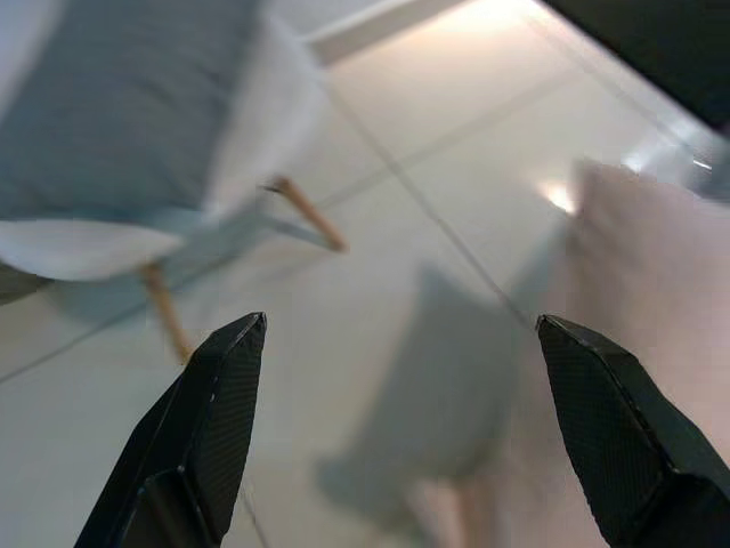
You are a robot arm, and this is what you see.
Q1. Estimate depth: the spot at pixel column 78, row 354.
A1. 89.5 cm

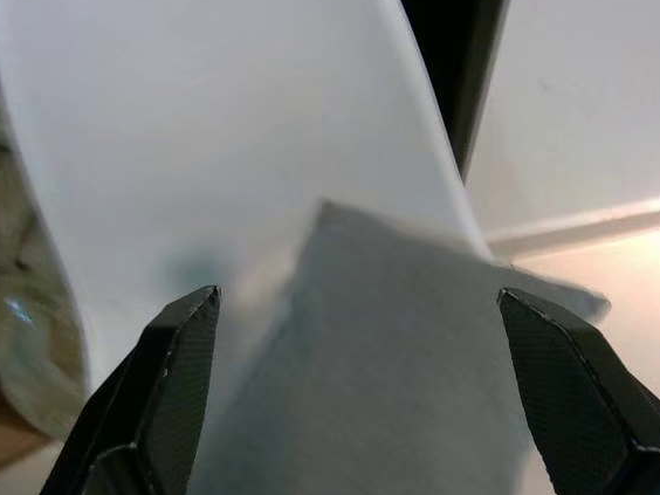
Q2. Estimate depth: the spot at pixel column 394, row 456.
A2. 31.2 cm

